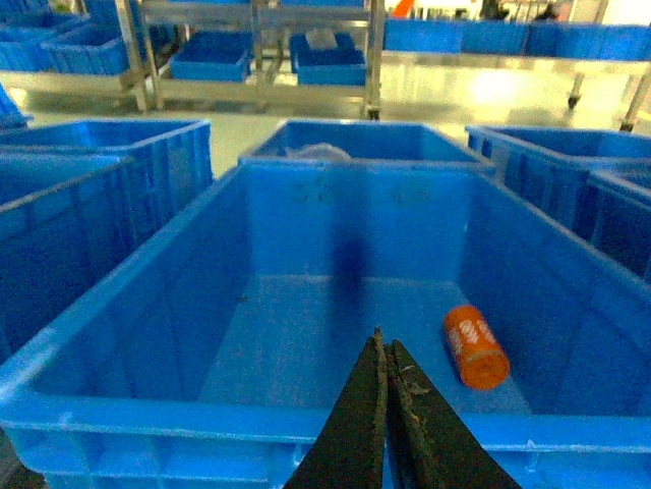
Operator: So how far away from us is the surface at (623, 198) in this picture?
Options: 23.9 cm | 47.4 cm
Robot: 47.4 cm
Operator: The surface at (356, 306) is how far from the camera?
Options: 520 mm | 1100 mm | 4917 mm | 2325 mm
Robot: 520 mm
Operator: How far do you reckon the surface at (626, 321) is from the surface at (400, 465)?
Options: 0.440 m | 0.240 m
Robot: 0.240 m
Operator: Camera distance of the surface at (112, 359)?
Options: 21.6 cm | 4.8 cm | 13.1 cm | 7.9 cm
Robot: 21.6 cm
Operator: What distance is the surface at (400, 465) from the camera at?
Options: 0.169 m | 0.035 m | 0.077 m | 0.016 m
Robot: 0.077 m
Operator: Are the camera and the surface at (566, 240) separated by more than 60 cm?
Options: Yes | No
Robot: No
